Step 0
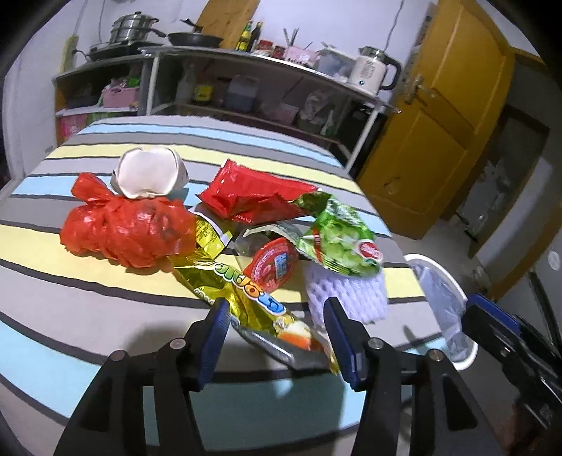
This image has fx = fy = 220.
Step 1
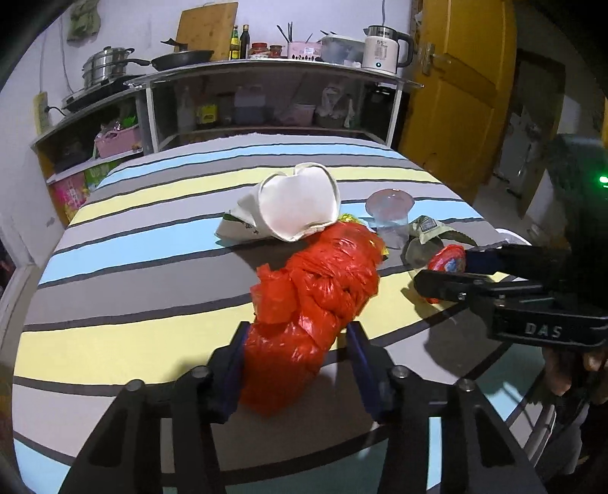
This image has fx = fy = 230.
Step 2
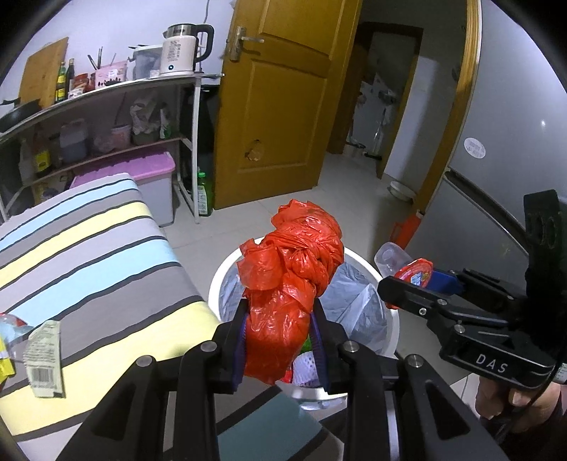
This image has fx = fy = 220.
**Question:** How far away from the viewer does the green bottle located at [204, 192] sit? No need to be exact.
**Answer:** 1.03 meters

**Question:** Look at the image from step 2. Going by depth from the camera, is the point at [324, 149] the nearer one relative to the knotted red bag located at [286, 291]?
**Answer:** No

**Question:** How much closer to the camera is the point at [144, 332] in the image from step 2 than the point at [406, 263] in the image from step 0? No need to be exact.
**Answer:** 0.11 meters

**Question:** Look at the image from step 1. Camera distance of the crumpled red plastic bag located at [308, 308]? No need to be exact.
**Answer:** 0.10 meters

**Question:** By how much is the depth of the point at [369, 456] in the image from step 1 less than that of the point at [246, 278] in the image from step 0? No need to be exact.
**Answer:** 0.05 meters

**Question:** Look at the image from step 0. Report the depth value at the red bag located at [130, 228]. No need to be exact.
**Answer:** 0.12 meters

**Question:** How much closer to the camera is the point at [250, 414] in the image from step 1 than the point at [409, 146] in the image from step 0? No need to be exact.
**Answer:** 0.85 meters

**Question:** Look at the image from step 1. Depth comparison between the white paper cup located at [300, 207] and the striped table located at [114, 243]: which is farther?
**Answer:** The striped table

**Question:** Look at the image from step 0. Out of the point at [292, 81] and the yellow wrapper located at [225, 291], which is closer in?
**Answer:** The yellow wrapper located at [225, 291]

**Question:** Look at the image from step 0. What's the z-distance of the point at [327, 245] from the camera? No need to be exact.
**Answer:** 0.13 meters

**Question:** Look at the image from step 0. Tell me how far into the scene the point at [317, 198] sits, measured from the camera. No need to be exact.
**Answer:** 0.14 meters

